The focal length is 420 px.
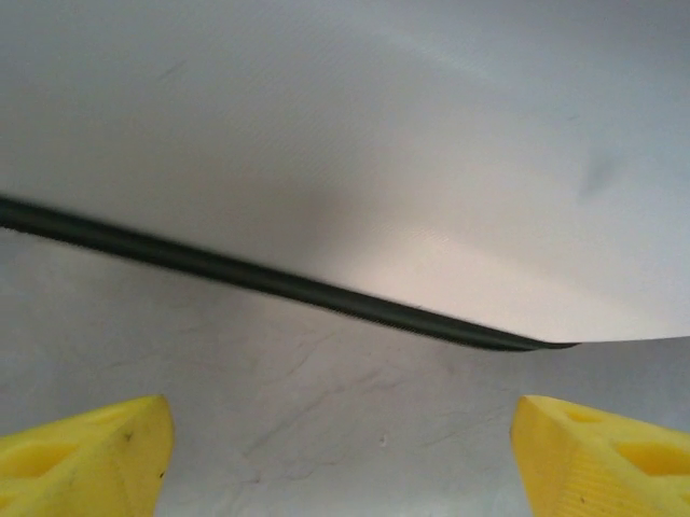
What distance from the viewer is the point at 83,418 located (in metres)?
0.079

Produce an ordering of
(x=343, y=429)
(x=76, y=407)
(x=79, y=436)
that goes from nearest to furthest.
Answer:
(x=79, y=436) → (x=76, y=407) → (x=343, y=429)

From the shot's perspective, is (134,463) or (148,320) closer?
(134,463)

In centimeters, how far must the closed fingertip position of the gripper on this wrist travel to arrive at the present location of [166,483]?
21.3

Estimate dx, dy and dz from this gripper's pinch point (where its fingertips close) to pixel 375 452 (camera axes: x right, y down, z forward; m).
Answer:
(0.025, 0.098, 0.199)

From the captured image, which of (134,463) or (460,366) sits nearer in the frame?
(134,463)

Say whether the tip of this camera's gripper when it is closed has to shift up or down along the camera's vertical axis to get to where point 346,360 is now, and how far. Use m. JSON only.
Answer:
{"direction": "down", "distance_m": 0.035}

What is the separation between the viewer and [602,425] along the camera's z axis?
7.4 centimetres

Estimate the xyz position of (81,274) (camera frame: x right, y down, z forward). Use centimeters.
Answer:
(-15.8, 0.9, 25.7)

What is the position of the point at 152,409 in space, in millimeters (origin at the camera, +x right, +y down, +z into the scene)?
(-37, 30, 84)

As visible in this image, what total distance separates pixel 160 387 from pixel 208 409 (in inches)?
1.29

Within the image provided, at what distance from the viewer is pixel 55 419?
0.786 feet

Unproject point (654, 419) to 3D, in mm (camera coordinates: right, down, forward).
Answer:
(281, 142, 372)

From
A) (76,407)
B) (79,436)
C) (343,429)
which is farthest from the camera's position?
(343,429)

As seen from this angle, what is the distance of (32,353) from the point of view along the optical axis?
0.794ft

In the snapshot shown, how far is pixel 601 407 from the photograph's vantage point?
357 millimetres

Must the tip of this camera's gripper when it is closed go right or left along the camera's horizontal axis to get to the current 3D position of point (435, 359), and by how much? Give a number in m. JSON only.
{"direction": "right", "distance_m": 0.072}

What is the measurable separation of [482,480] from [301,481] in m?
0.138

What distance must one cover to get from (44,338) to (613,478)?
282 mm

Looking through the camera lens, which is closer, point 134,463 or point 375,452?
point 134,463

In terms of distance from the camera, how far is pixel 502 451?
32.1 cm

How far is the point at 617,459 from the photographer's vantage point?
0.063 meters

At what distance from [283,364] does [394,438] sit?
3.76 inches

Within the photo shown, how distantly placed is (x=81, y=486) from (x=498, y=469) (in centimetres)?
32.5

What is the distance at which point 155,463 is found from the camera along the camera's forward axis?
0.087m

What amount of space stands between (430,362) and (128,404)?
262mm

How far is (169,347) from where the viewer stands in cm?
26.5
